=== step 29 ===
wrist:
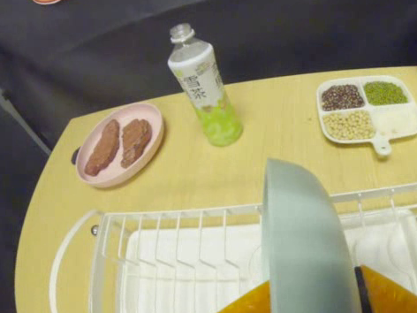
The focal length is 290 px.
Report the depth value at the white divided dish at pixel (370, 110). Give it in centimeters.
40.1 cm
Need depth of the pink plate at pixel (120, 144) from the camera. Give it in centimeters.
55.4 cm
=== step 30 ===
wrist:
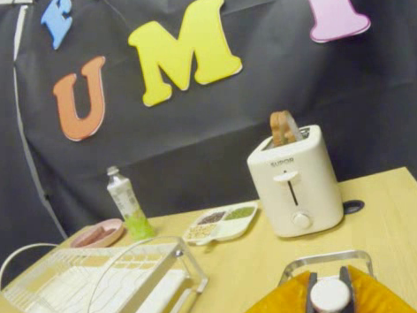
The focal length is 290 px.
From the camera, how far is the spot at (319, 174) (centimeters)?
38.5 cm
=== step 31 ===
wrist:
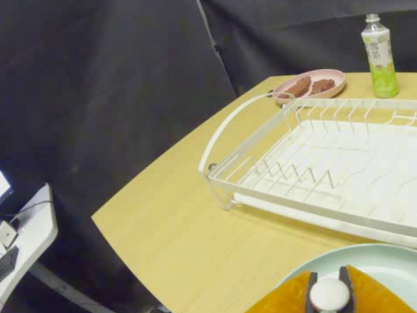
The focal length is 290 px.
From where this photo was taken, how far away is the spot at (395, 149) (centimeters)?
35.3 cm
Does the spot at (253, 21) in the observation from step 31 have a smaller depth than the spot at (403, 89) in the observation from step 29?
no
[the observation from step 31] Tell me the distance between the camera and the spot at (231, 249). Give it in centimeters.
36.6 cm
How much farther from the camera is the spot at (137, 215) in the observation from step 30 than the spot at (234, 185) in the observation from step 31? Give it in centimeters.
30.1 cm
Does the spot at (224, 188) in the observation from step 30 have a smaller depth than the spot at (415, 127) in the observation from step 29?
no
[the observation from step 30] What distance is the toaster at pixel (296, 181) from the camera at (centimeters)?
39.4 cm
